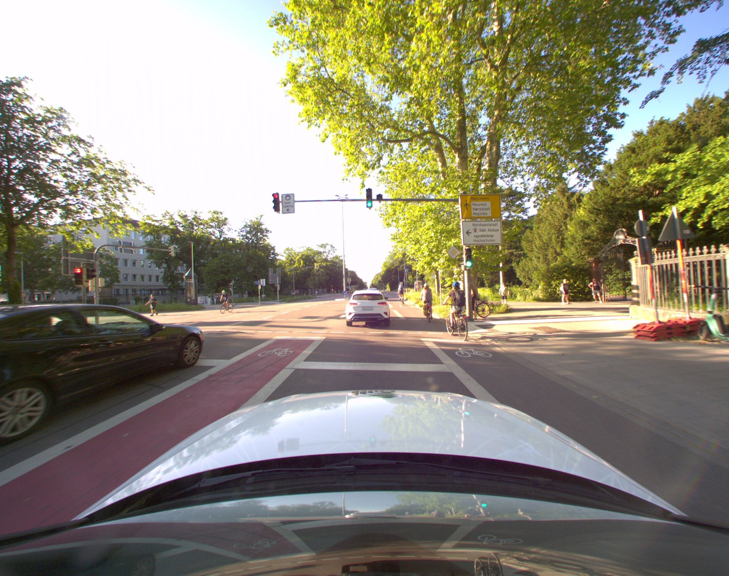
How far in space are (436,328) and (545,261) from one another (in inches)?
1358

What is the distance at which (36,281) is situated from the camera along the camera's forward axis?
40.7 m

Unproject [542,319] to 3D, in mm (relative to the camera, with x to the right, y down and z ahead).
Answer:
(6728, 1281, 10614)

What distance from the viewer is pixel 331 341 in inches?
318

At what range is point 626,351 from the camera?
5.58 metres

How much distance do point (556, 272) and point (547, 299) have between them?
221 centimetres

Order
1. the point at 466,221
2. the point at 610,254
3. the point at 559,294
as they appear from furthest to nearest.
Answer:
the point at 610,254
the point at 559,294
the point at 466,221

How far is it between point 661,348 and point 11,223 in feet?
65.4

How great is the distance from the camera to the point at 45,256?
142ft

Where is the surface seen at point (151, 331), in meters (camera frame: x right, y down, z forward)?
(-3.84, 0.78, 4.80)

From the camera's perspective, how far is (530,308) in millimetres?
14866

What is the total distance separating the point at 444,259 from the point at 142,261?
248 feet

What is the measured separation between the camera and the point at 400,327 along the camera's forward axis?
1067 centimetres

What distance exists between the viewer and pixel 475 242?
38.3ft

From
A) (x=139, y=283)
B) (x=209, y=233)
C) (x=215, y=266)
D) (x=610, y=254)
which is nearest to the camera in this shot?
(x=610, y=254)

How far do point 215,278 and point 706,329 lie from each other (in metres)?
55.4

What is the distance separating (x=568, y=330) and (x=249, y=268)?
174 ft

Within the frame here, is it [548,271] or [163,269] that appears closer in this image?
[548,271]

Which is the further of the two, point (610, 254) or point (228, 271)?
point (228, 271)

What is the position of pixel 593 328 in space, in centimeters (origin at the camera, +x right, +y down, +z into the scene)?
(652, 122, 796)

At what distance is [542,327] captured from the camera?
9.01 metres

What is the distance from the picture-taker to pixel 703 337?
19.5 feet
